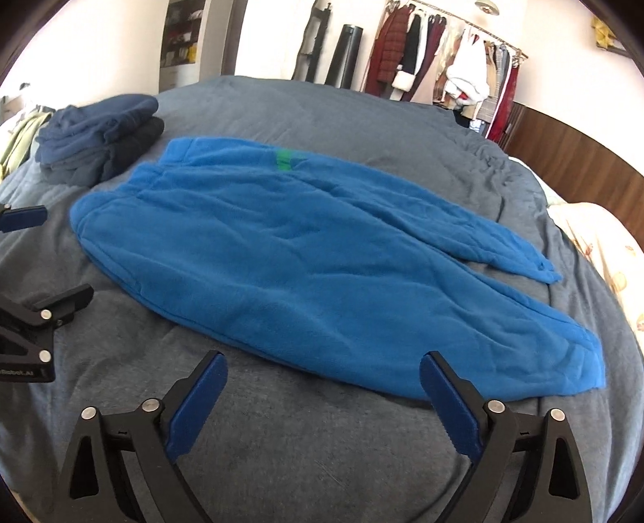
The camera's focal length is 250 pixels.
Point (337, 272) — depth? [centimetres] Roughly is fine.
19

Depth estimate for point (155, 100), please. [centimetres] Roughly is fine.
32

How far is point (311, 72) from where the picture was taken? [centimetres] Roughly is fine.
155

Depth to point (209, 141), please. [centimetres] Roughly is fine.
32

